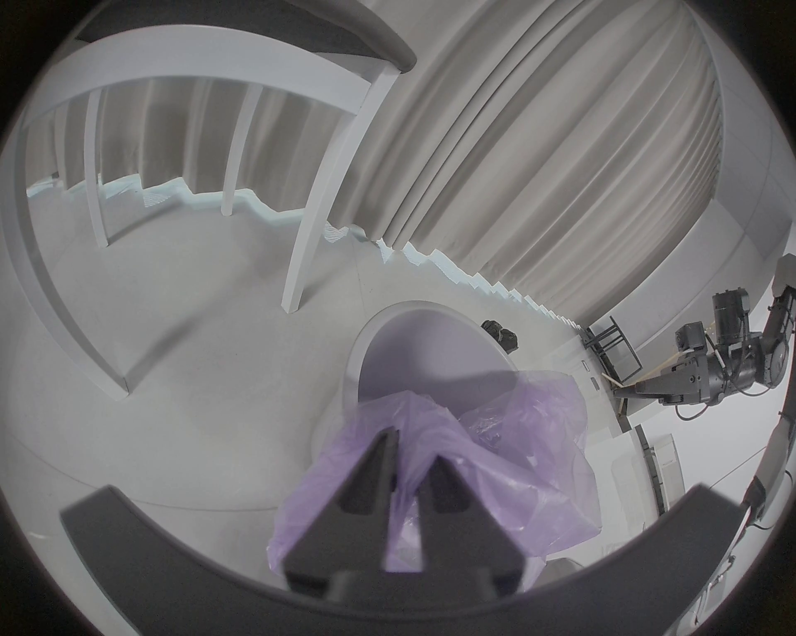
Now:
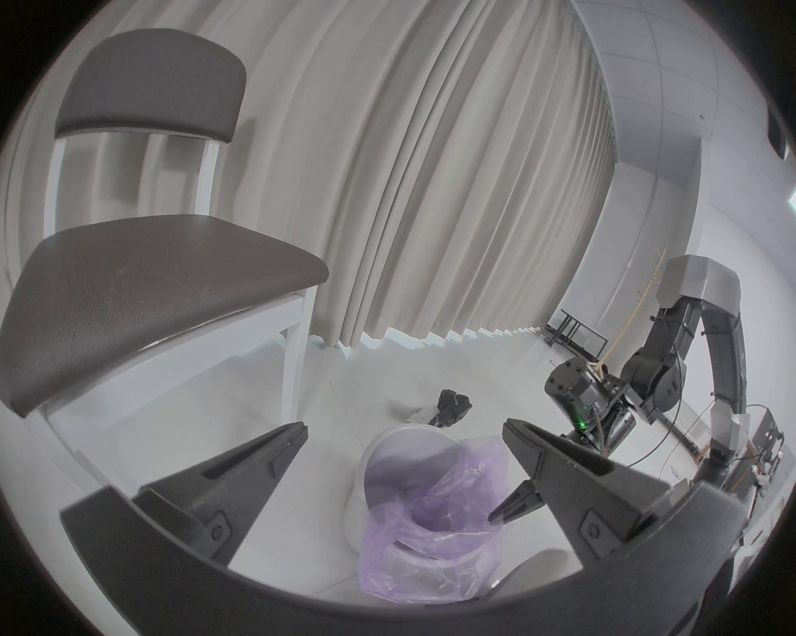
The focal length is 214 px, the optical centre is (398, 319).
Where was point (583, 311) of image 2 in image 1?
[630, 329]
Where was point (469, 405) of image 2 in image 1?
[515, 346]
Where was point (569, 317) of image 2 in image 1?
[614, 327]
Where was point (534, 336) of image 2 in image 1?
[573, 331]
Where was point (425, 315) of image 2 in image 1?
[479, 252]
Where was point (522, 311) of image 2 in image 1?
[573, 300]
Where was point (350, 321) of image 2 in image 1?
[398, 222]
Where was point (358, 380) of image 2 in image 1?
[391, 284]
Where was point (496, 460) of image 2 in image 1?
[572, 404]
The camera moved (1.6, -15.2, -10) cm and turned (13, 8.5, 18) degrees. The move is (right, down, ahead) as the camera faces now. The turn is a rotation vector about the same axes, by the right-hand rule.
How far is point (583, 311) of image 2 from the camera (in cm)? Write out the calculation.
In image 1: (630, 329)
Lens distortion: too large to triangulate
Depth by eye ≈ 209.9 cm
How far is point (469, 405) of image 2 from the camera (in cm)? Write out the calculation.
In image 1: (515, 346)
Lens distortion: too large to triangulate
Depth by eye ≈ 54.6 cm
